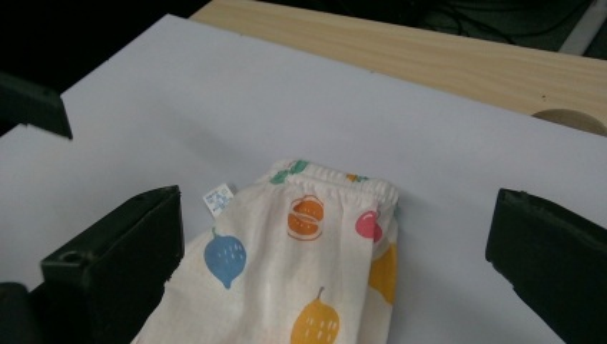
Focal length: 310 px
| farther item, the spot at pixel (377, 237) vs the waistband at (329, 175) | waistband at (329, 175) |
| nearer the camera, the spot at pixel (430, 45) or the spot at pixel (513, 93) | spot at pixel (513, 93) |
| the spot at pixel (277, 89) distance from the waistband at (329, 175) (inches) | 6.0 |
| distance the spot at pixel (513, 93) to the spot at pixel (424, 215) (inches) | 5.7 |
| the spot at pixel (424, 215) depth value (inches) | 7.5 |
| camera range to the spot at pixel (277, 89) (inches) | 12.2 |
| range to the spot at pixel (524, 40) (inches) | 44.4 |
